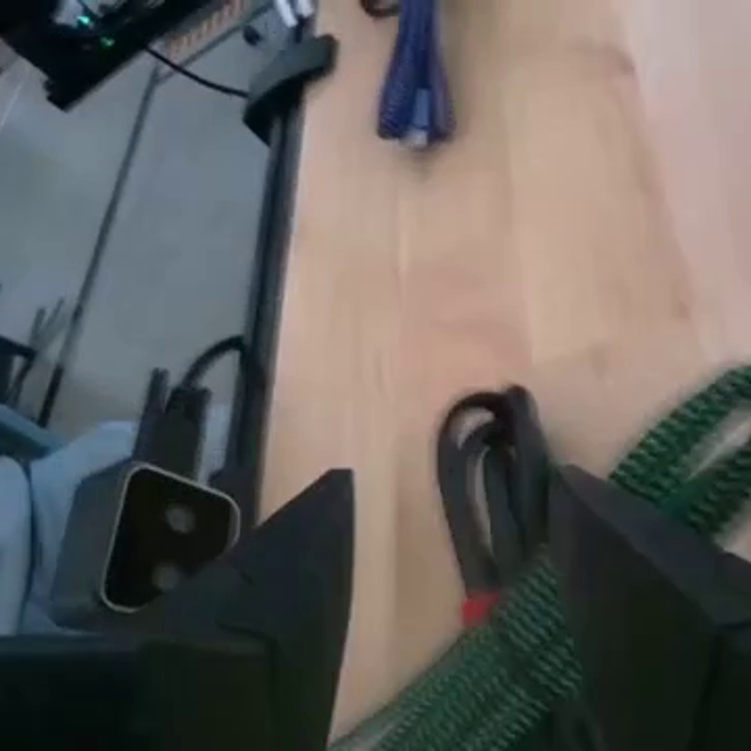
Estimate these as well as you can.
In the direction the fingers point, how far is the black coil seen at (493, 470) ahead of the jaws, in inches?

2.0 in from the fingertips.

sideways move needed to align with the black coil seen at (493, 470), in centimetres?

Probably 1.4 cm right.

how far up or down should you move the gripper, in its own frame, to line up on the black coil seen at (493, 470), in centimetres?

Go 2.3 cm down.

